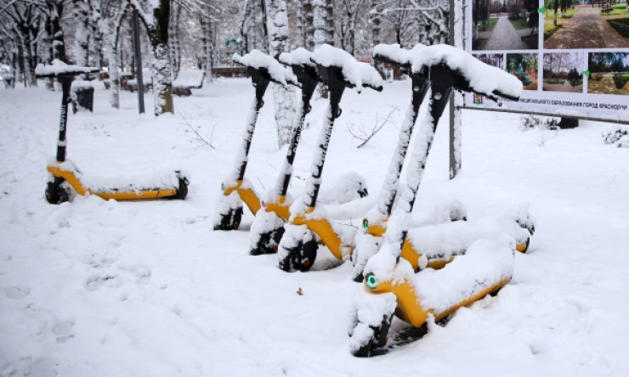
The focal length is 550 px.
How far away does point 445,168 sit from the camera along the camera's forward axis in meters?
7.59

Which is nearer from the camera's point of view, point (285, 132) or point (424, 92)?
point (424, 92)

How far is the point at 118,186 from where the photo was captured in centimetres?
602

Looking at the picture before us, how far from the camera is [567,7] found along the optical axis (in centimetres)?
545

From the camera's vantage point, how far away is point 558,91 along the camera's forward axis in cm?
568

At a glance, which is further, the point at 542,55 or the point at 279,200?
the point at 542,55

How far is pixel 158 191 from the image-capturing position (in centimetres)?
611

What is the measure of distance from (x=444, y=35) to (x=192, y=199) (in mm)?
13498

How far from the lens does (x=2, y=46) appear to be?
4734 centimetres

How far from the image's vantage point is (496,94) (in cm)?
277

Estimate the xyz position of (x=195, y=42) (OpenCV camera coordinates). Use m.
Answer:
(-12.59, -15.37, 57.53)

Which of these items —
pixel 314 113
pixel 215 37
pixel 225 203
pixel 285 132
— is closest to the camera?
pixel 225 203

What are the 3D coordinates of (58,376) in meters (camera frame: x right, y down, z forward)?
(-1.27, 0.93, 2.71)

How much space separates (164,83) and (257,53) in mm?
9584

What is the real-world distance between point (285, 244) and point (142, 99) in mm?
12798

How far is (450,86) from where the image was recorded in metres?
2.84

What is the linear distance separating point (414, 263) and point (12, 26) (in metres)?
41.3

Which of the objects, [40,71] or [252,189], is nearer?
[252,189]

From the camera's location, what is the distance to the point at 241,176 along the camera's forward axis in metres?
5.05

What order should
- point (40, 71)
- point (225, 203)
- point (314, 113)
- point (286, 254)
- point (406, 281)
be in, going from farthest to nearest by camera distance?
1. point (314, 113)
2. point (40, 71)
3. point (225, 203)
4. point (286, 254)
5. point (406, 281)

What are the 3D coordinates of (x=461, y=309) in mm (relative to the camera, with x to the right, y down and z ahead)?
(855, 702, 3164)

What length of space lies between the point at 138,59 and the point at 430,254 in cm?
1280

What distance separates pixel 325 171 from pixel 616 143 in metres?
4.34
